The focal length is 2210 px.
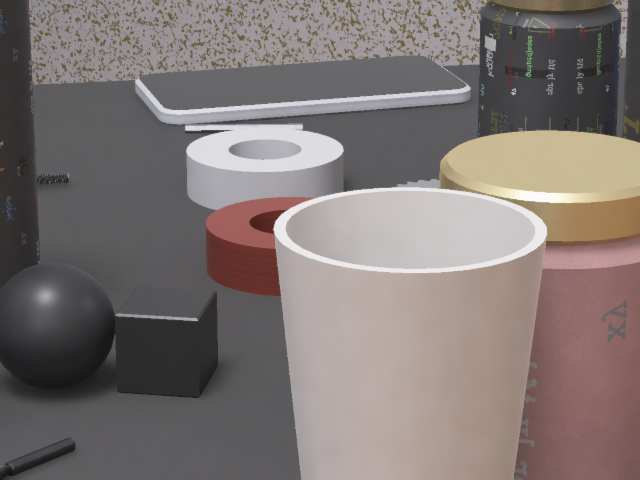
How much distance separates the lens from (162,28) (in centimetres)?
399.2

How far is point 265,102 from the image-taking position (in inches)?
42.56

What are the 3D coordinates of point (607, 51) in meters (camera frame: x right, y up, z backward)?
(0.122, 0.080, -0.934)

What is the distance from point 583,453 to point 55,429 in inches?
7.52

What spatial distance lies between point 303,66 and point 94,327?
0.434m

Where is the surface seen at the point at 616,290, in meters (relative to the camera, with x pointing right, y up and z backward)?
(0.081, -0.014, -0.605)

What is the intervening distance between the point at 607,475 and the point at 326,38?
10.463 ft

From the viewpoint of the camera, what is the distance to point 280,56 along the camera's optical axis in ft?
12.637

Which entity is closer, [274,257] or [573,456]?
[573,456]

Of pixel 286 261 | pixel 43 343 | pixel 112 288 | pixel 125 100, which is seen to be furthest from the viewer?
pixel 125 100

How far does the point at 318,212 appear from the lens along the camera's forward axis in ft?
1.950

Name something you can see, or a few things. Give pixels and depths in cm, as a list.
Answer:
- ball [54, 325]: 73.1 cm

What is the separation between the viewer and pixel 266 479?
685 millimetres

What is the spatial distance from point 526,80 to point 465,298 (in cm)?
39.8

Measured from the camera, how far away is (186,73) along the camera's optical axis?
1.136 metres

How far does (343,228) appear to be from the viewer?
1.972 ft

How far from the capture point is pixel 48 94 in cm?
112.8

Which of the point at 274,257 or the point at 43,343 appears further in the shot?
the point at 274,257
